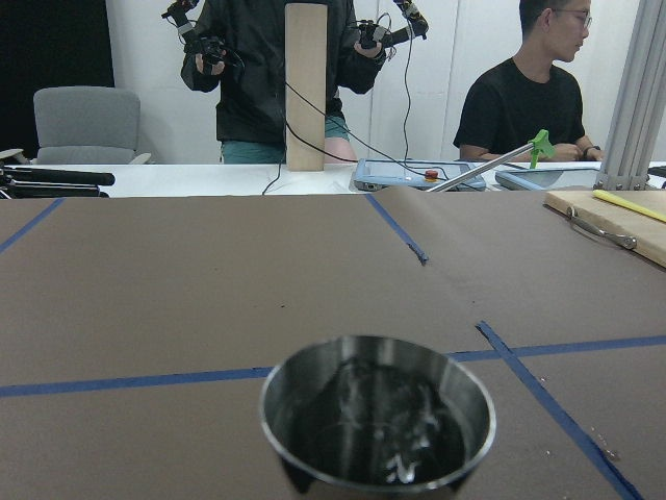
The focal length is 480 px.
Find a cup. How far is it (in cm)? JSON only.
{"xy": [368, 417], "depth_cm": 12.4}
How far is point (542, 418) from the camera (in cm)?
27.1
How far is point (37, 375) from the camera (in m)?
0.291
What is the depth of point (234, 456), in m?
0.238
